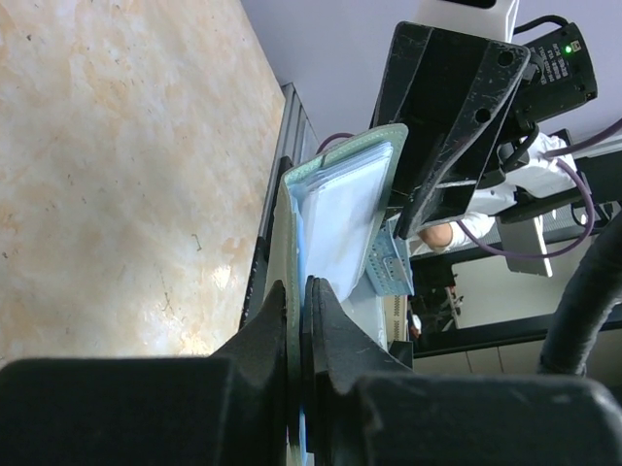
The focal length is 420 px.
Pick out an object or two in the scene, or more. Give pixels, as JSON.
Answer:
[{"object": "card holder", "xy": [341, 224]}]

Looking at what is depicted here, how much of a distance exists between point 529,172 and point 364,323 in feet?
1.455

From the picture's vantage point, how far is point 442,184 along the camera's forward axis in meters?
0.243

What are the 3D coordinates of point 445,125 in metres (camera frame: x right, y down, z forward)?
(0.077, -0.062, 0.241)

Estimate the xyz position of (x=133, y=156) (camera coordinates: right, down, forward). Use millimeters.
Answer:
(-126, -54, 295)

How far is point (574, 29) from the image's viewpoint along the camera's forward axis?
288 millimetres

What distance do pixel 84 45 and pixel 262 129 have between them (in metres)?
0.303

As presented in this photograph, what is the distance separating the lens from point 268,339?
9.4 cm

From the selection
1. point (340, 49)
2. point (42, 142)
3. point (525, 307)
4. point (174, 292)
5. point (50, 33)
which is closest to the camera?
point (42, 142)

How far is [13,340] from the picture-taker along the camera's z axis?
18.5cm

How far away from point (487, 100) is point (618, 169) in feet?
2.825

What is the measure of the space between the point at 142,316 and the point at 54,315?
0.064 metres

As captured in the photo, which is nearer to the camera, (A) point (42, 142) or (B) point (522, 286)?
(A) point (42, 142)

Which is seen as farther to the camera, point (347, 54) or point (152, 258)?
point (347, 54)

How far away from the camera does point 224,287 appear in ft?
1.226

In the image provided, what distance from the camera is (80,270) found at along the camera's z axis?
0.229 meters

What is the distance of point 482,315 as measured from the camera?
4.444 metres

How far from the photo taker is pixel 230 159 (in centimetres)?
44.4
